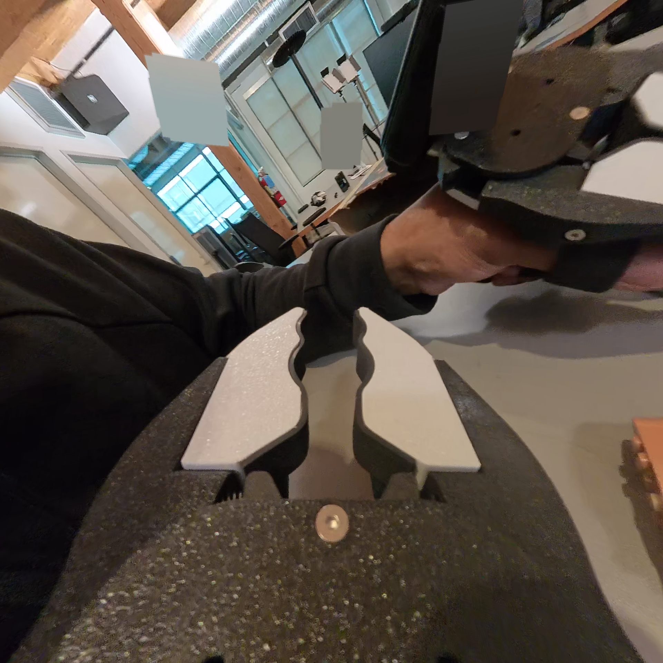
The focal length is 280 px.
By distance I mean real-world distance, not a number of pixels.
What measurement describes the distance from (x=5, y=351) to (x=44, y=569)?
0.430 feet

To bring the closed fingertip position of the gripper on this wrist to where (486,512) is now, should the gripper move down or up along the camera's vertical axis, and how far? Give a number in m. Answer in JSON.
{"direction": "down", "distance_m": 0.045}

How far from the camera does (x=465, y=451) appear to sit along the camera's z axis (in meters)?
0.07

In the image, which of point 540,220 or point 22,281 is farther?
point 22,281

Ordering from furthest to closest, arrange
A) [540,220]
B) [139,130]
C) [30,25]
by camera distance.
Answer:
[139,130] → [30,25] → [540,220]

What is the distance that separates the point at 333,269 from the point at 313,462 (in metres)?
0.15

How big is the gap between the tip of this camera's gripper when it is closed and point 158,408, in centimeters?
18.9

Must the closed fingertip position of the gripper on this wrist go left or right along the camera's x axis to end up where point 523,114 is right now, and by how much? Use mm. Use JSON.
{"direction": "right", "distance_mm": 81}

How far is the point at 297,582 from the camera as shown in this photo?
0.140 feet

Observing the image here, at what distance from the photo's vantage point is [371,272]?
198mm

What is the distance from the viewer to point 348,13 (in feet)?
15.65

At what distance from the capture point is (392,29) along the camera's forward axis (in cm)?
445.5

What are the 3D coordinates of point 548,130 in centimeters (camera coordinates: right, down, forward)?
(8.7, -8.0, 11.1)

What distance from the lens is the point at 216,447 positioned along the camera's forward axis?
0.07 metres

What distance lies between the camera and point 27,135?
8.368 feet

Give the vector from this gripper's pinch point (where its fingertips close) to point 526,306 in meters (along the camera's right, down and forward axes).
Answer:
(0.139, -0.008, 0.054)

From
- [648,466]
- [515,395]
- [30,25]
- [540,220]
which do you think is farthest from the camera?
[30,25]

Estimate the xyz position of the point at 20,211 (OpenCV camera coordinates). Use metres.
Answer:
(-2.565, -0.991, 2.297)

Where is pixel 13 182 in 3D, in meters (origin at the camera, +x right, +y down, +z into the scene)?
(-2.697, -1.268, 2.362)

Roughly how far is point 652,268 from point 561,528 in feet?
0.39

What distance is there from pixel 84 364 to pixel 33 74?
470.5 cm

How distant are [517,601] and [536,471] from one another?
0.03 meters

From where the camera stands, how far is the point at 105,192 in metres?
3.12

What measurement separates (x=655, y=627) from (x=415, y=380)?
0.10 meters

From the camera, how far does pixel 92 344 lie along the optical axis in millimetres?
217

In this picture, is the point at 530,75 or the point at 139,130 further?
the point at 139,130

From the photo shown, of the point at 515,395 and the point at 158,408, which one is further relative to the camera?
the point at 158,408
